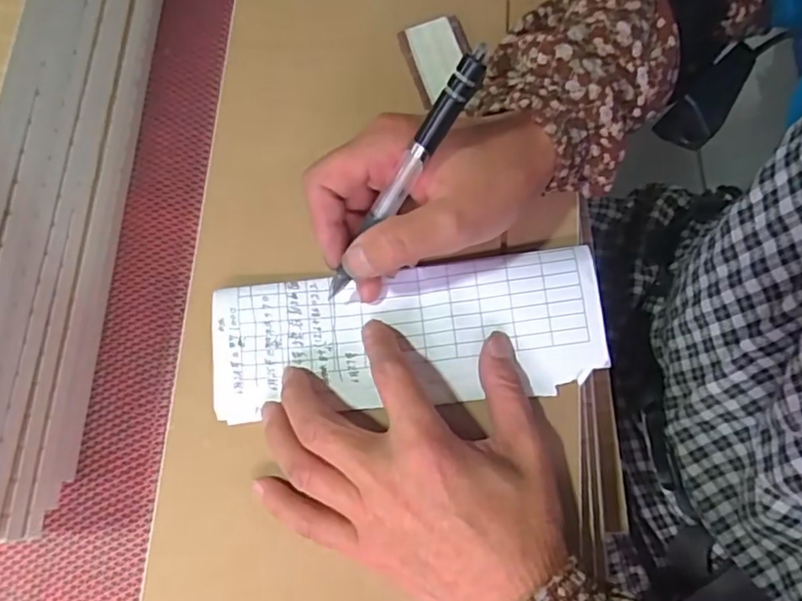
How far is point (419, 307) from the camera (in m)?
0.322
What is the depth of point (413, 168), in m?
0.281
